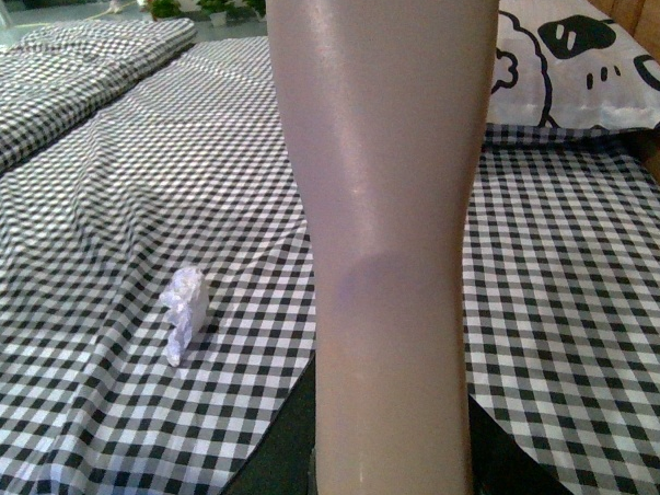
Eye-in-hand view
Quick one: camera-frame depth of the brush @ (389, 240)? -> 2.6 inches
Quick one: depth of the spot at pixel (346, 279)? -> 2.7 inches
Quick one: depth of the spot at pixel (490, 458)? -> 2.6 inches
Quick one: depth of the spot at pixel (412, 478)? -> 2.4 inches
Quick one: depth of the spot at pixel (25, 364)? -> 16.7 inches
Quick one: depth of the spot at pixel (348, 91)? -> 2.8 inches
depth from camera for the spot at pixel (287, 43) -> 3.0 inches
